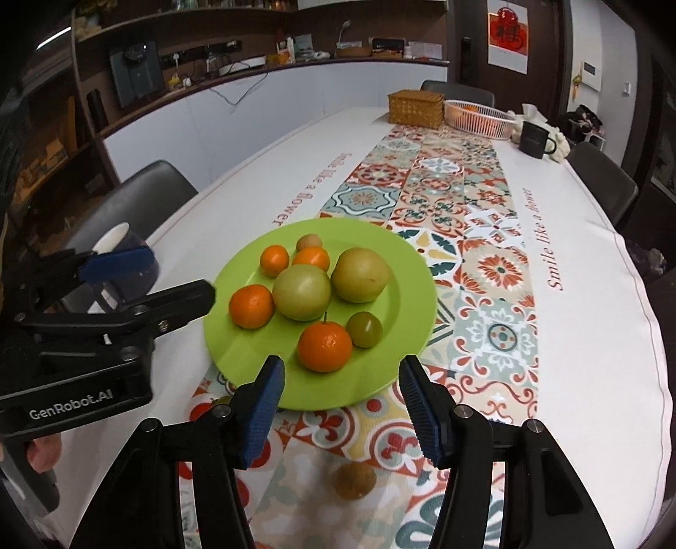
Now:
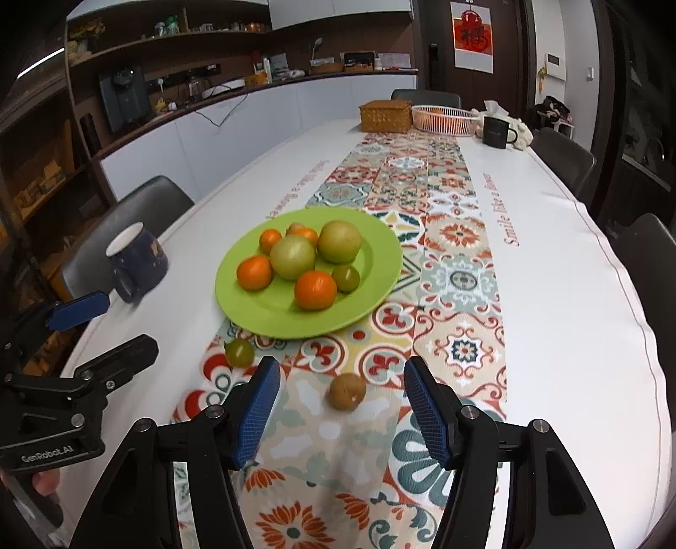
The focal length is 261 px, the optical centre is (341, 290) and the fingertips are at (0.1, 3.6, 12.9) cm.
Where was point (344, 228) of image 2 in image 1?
[367, 260]
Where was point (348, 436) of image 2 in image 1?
[350, 522]
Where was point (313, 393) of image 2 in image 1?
[313, 472]
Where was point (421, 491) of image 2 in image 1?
out of view
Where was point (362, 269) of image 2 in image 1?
[385, 314]
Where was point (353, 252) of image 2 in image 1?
[376, 293]
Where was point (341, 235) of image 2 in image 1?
[362, 272]
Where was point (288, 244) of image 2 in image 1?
[296, 276]
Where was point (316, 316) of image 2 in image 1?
[324, 379]
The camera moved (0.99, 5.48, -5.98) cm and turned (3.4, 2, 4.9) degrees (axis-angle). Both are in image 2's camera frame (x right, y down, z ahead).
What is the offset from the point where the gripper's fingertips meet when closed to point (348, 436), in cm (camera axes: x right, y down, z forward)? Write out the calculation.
Match in image 1: (350, 522)
Lens distortion: too large to triangulate
Depth ≈ 17.7 cm
Right of the camera ≈ 0.5 cm
Down from the camera ≈ 11.1 cm
Offset = (right, down, depth) - fingertips = (0.5, 11.1, 17.7) - (0.1, 3.6, 12.9) = (0.4, 7.5, 4.8) cm
Would the fingertips close on that exact spot? no
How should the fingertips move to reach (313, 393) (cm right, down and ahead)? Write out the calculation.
Match in image 1: (313, 472)
Lens distortion: too large to triangulate
Depth ≈ 20.5 cm
Right of the camera ≈ -2.4 cm
Down from the camera ≈ 8.5 cm
Offset = (right, down, depth) - fingertips = (-2.4, 8.5, 20.5) - (0.1, 3.6, 12.9) = (-2.5, 4.9, 7.6) cm
Would the fingertips close on that exact spot? no
